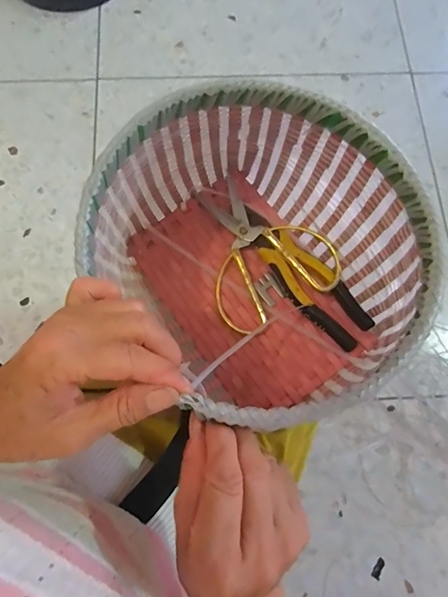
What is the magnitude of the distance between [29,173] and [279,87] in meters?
0.873

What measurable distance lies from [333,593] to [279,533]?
0.706 meters

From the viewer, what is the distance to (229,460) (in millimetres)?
199

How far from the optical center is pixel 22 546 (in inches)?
7.49

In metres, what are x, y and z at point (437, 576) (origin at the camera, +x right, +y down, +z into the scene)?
(0.426, 0.556, 0.723)

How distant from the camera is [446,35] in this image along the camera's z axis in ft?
3.574

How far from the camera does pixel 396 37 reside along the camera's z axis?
3.564ft

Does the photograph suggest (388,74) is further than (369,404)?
Yes

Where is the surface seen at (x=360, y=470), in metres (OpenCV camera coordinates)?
(0.286, 0.361, 0.761)

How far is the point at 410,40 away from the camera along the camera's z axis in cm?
108.5

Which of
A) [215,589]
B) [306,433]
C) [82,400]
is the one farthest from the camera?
[306,433]

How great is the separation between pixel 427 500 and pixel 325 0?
138.1cm

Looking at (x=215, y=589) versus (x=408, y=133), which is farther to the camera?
(x=408, y=133)

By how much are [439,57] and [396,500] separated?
1181 millimetres

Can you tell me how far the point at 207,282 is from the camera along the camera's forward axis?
40.8 cm

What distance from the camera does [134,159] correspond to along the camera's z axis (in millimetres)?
294

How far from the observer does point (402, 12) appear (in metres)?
1.107

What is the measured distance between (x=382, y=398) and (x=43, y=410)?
782 millimetres

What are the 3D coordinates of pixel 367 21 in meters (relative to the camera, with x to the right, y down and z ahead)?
(0.423, -0.817, 1.108)

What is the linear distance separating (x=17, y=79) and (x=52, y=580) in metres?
1.210

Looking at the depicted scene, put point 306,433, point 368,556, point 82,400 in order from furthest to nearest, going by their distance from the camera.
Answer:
point 368,556
point 306,433
point 82,400

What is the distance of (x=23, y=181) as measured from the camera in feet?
3.042

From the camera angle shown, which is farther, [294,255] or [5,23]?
[5,23]
